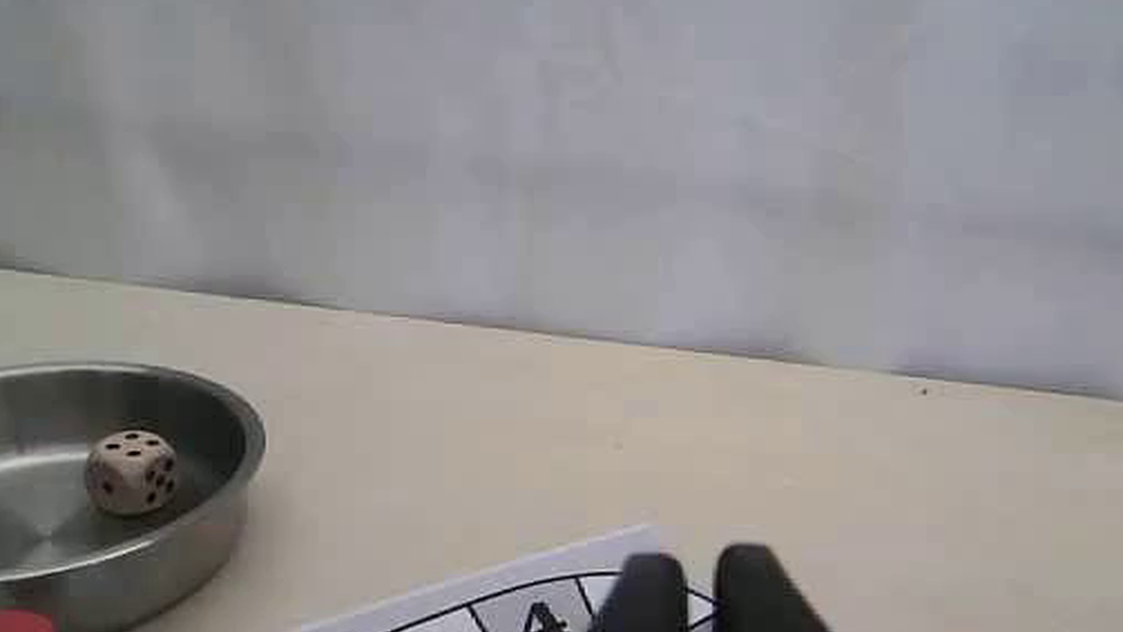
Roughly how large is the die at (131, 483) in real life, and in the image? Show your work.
Physical size ≈ 4.1 cm
Edge pixels: (131, 429), (131, 516)
Size in the image = 516 − 429 = 87 px
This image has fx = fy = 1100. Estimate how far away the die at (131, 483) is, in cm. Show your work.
Depth = focal length × physical size ÷ size in the image = 1100 × 4.1 ÷ 87 = 51.8 cm
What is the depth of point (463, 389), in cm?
64.9
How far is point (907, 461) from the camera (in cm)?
62.3
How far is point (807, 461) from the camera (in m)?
0.611
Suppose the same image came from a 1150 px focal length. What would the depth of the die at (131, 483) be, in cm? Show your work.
Depth = focal length × physical size ÷ size in the image = 1150 × 4.1 ÷ 87 = 54.2 cm
